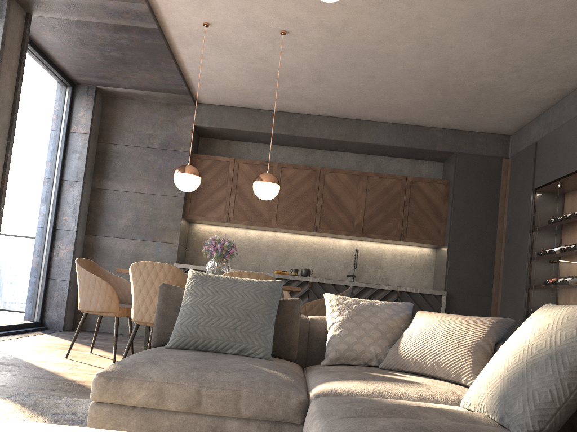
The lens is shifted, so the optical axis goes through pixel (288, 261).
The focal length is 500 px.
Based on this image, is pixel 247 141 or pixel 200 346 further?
pixel 247 141

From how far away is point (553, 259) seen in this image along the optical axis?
509 centimetres

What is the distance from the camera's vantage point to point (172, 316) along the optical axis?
2.65 meters

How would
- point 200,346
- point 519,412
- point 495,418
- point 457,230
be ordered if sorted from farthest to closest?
point 457,230
point 200,346
point 495,418
point 519,412

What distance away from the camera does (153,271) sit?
11.4 feet

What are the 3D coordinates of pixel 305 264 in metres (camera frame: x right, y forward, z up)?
(0.23, 6.77, -0.04)

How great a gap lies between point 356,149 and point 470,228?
1.81m

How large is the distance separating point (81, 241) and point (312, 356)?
4.48 m

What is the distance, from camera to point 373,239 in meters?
6.54

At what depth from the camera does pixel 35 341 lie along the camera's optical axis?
482 cm

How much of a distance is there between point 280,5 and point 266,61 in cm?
101

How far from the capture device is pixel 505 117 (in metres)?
5.88

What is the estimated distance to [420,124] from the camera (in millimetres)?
6377

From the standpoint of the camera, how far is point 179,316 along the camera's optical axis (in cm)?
250

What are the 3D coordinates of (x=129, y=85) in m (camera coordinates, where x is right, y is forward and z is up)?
(-1.90, 5.96, 2.12)

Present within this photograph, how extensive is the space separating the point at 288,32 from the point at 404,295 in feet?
11.0

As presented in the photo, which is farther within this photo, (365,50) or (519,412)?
(365,50)

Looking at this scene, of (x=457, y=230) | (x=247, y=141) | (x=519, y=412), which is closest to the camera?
(x=519, y=412)

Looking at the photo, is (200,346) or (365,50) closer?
(200,346)

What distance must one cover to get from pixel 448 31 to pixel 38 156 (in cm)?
438

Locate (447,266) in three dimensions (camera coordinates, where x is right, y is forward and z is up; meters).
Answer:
(2.00, 6.29, -0.07)

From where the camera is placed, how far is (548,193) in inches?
210

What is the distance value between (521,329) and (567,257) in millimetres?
3739
